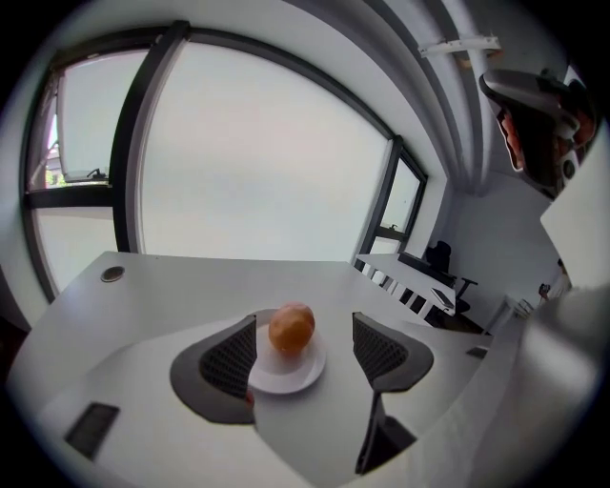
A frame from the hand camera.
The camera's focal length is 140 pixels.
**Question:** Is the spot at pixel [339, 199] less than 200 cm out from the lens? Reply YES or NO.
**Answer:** YES.

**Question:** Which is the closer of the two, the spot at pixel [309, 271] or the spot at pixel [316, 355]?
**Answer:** spot at pixel [316, 355]

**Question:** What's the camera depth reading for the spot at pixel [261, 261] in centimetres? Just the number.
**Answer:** 49.4

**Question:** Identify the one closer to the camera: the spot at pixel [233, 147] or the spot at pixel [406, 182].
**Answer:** spot at pixel [233, 147]

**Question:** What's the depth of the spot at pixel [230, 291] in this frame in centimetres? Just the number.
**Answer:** 32.0

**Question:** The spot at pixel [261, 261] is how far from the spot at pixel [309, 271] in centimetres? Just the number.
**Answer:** 17.5

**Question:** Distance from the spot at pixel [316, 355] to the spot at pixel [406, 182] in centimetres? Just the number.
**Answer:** 175.6

